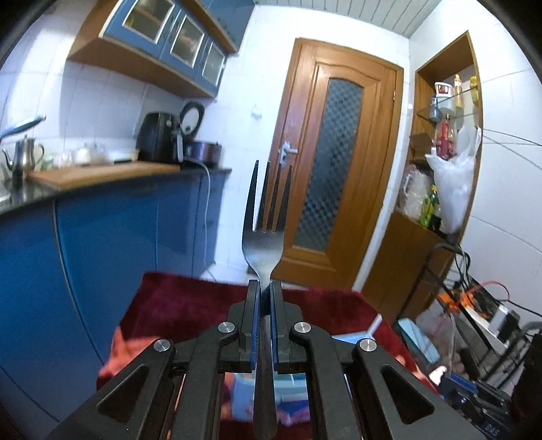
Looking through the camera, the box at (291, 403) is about 158mm away.
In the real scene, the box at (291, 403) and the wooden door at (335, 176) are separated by 1389mm, point to point.
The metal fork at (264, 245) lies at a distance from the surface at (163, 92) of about 1535mm.
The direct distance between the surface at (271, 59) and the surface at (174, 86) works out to 728mm.
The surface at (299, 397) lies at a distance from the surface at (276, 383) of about 27mm.
